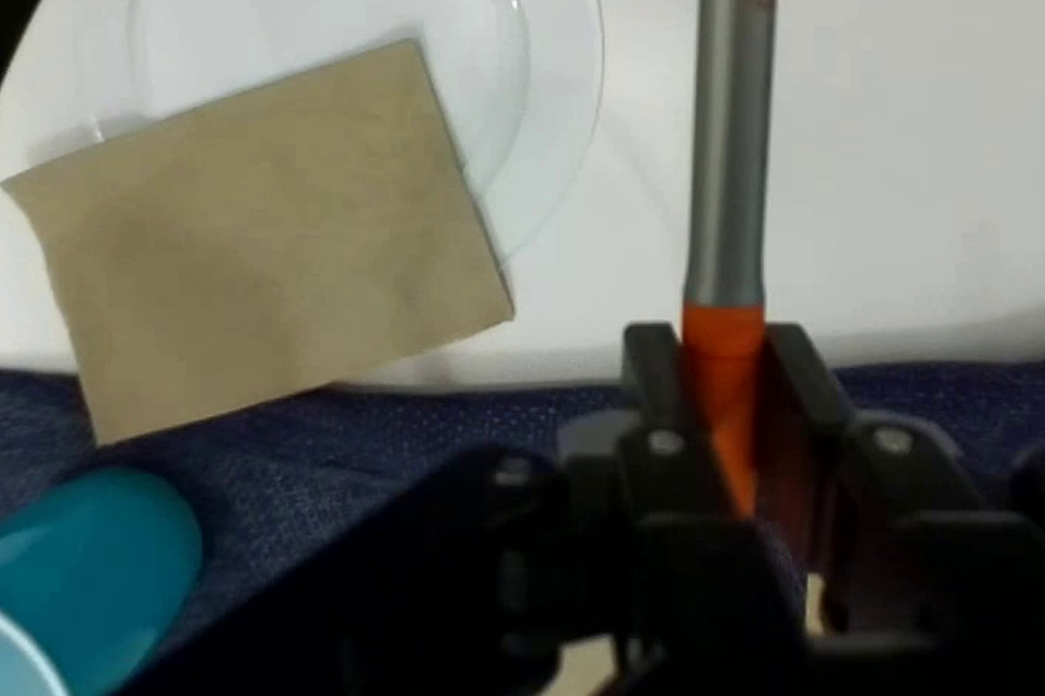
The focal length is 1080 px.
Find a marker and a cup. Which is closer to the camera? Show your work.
Marker: pixel (736, 40), depth ~ 14.9 cm
Cup: pixel (81, 581), depth ~ 34.6 cm
Compare the depths: 14.9 < 34.6
Answer: marker
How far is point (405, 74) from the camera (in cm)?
35.0
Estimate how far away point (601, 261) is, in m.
0.361
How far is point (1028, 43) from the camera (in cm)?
32.3
